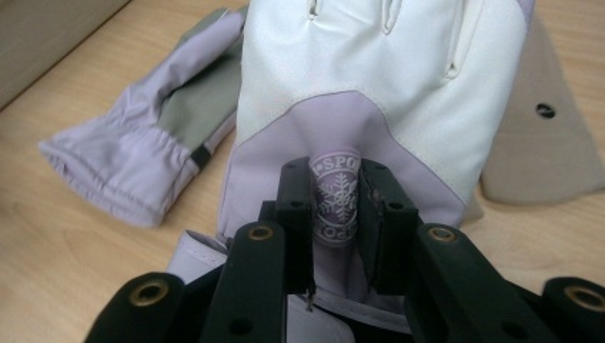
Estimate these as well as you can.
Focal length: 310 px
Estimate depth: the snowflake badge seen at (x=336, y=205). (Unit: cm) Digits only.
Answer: 9.5
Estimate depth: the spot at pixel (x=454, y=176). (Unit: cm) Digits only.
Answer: 11.7
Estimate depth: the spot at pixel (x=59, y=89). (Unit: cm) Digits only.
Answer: 32.0
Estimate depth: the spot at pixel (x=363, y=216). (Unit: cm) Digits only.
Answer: 9.1
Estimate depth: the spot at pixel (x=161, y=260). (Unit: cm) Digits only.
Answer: 22.2
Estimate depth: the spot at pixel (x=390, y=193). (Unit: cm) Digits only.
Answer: 8.2
